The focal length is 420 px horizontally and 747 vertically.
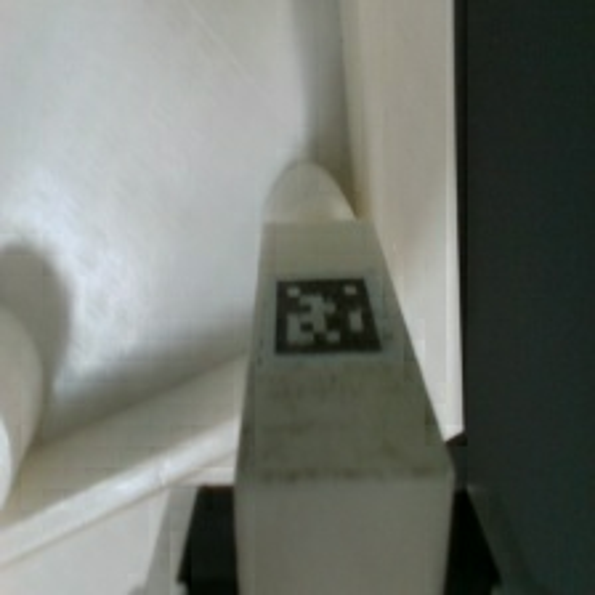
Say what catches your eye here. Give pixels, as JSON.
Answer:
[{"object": "leg", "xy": [330, 405]}]

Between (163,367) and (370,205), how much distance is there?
0.270 ft

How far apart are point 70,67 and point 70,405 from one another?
67mm

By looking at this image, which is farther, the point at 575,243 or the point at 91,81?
the point at 575,243

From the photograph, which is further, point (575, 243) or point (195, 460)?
point (575, 243)

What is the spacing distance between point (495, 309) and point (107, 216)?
0.147m

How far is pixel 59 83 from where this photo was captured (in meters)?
0.131

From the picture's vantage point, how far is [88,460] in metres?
0.137

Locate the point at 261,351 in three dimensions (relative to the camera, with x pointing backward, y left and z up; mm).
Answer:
(-75, 7, -6)

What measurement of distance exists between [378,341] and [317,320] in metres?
0.012

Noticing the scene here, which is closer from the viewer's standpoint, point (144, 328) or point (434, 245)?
point (434, 245)

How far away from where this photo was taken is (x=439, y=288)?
0.435ft

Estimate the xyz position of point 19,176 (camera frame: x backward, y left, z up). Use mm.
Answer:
(-135, 91, 21)

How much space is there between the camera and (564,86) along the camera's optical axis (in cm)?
15.4

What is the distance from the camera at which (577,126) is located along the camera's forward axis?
158 millimetres

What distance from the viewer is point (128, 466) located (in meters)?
0.134

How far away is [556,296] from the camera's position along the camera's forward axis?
172mm

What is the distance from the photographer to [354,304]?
0.083 metres
